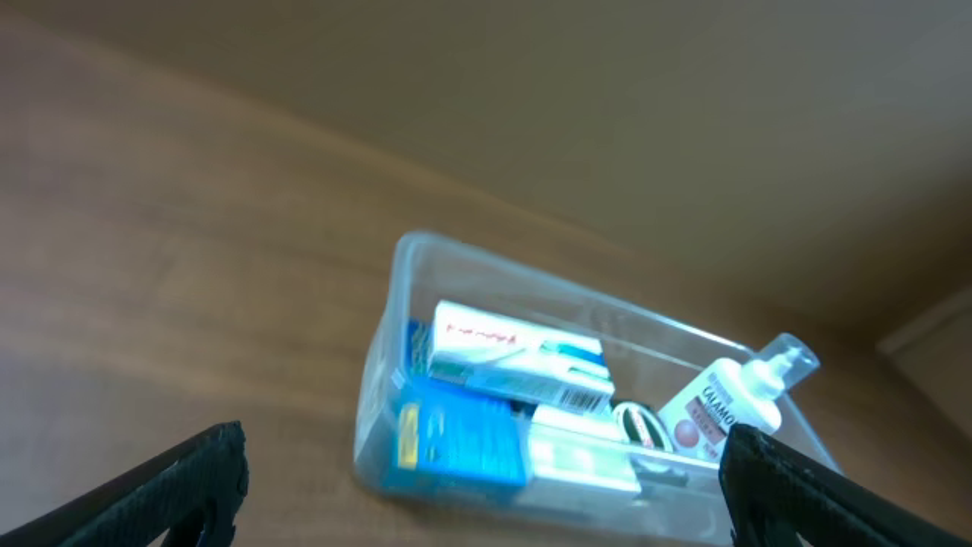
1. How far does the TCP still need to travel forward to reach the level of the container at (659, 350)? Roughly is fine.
25 centimeters
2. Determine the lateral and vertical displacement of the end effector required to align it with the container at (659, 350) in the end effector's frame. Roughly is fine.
right 14 centimeters, down 15 centimeters
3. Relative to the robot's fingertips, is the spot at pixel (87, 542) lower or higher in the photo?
lower
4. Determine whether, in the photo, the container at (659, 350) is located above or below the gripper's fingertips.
above
